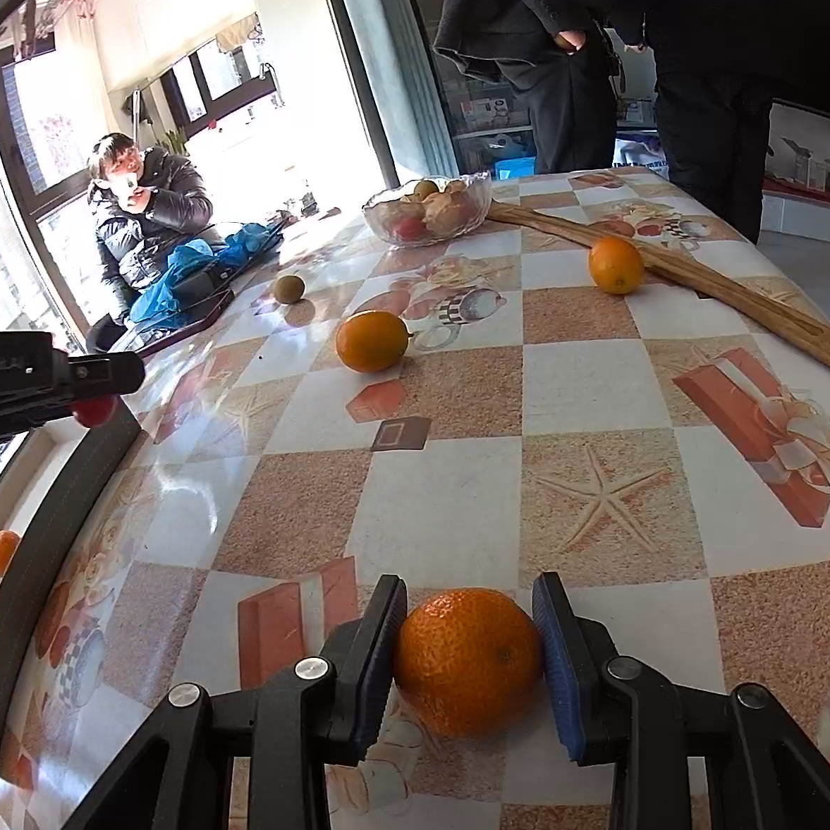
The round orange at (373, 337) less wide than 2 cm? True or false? false
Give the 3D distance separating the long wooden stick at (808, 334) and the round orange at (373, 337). 22.4 cm
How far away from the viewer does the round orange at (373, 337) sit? 20.6 cm
